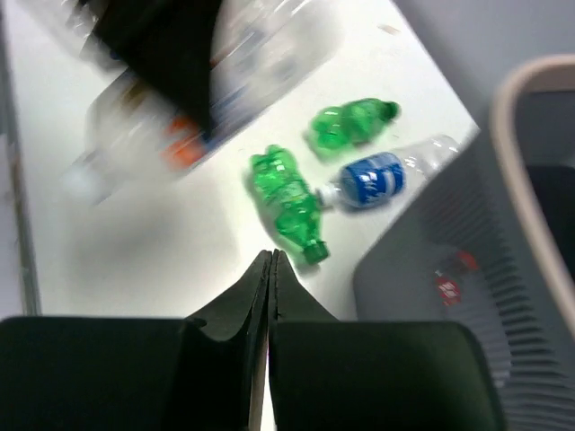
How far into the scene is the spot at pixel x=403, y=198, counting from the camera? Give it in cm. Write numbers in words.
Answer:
fifty-three centimetres
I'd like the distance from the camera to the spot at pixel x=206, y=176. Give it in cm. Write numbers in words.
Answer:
forty-eight centimetres
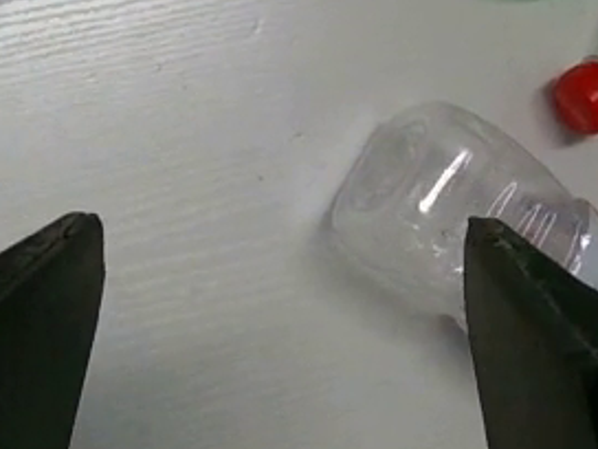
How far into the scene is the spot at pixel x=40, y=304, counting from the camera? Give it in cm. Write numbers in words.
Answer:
twelve centimetres
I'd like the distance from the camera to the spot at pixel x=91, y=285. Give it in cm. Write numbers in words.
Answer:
fifteen centimetres
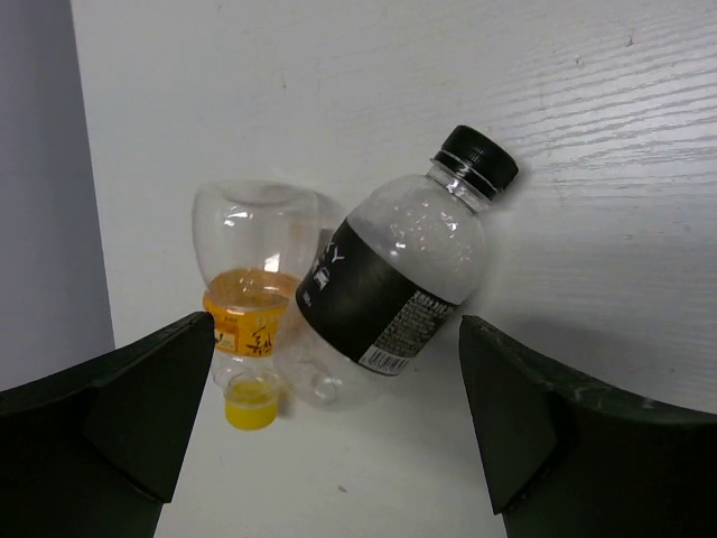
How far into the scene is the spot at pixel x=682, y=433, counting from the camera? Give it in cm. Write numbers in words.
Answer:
five centimetres
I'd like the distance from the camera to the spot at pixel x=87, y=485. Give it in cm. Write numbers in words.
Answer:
eight centimetres
